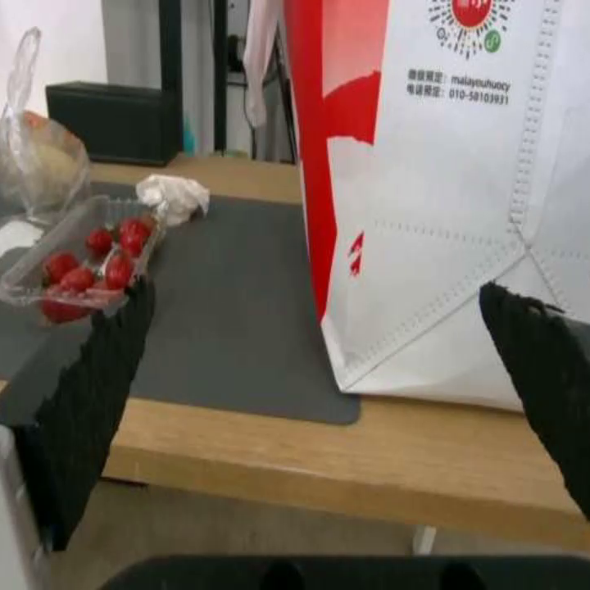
the crumpled white tissue max extent: 9.0 centimetres
camera depth of the crumpled white tissue: 50.5 centimetres
